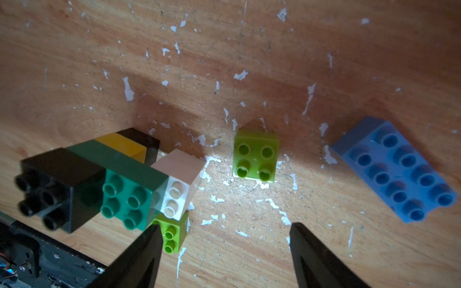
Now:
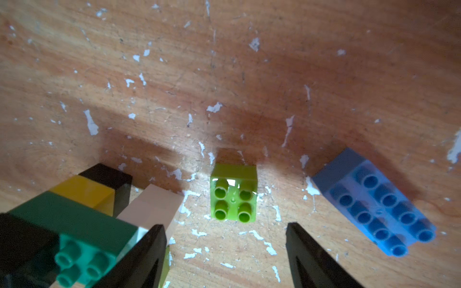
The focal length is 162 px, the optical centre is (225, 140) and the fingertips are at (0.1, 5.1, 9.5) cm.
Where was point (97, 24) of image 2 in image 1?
out of view
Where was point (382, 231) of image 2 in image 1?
[401, 193]
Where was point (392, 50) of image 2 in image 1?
[416, 19]
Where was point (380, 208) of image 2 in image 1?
[399, 171]
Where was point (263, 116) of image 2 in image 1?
[286, 83]
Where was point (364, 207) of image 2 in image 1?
[382, 169]
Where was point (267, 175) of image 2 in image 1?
[286, 142]
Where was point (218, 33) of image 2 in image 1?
[249, 4]
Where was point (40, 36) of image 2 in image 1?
[92, 10]
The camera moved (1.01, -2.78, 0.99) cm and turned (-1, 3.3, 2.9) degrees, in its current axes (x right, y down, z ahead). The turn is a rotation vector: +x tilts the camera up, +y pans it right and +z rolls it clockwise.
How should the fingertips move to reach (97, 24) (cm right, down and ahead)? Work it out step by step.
Same point in image 1: out of view, so can't triangulate
Depth: about 10.9 cm
Right of the camera: about -8.6 cm
Down from the camera: about -7.3 cm
From the fingertips = (right, down, depth) - fingertips = (-8.6, -7.3, 10.9) - (0.1, 5.1, 9.5) = (-8.7, -12.4, 1.4) cm
If I closed now, would that point be between the fingertips? no
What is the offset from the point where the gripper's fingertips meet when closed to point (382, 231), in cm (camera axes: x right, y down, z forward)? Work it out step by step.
Same point in image 1: (401, 193)
Lens distortion: small
Without the rotation = (401, 193) rotated by (1, -3.3, -2.9) degrees = (383, 179)
Shift in y = 179 - 231 = -52 px
Pixels from centre = 179 - 140 = 39 px
Depth = (focal length * move down - pixels from centre * move ahead) / shift = (162 * (-2.78) - 39 * 0.99) / (-52) = (-450.36 - 38.61) / (-52) = -488.97 / (-52) = 9.4 cm
Right of the camera: about 9.2 cm
Down from the camera: about 4.9 cm
From the fingertips = (right, down, depth) - fingertips = (9.2, 4.9, 9.4) - (0.1, 5.1, 9.5) = (9.1, -0.2, -0.1) cm
If I closed now, would that point be between the fingertips? no
